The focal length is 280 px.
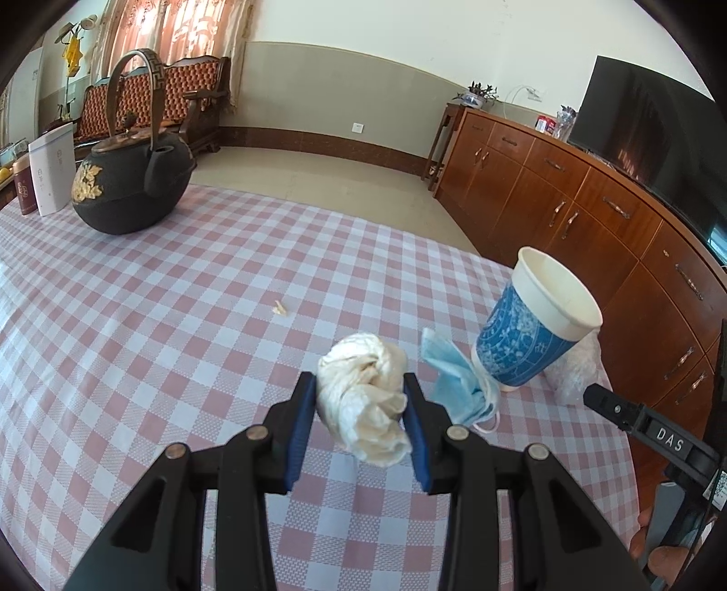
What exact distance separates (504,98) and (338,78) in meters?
1.346

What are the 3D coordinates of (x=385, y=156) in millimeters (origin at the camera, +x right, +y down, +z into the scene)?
(273, -1358, 2179)

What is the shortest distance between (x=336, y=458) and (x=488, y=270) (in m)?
0.274

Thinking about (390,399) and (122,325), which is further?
(122,325)

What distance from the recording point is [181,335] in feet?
0.500

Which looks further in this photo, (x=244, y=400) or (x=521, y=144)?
(x=521, y=144)

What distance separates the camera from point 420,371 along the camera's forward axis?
177mm

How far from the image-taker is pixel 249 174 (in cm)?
154.4

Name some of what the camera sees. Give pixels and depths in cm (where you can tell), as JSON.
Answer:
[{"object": "clear plastic bag", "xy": [575, 368]}, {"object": "blue paper cup", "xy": [531, 336], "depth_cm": 13.8}, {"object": "blue face mask", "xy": [459, 382], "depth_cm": 12.4}, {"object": "crumpled white tissue wad", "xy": [363, 390], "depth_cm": 9.1}, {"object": "small crumb", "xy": [281, 309], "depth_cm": 18.7}, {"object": "table", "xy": [136, 328], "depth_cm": 14.5}]

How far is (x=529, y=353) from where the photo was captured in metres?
0.144

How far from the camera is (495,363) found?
0.168 metres

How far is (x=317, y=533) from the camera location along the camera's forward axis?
3.72 inches

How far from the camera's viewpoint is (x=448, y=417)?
8.4cm

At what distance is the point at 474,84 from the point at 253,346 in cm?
245.1

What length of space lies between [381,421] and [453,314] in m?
0.162

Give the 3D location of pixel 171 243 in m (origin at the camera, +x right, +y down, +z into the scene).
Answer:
(-0.171, -0.061, 0.212)

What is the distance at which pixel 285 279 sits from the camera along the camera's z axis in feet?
0.695
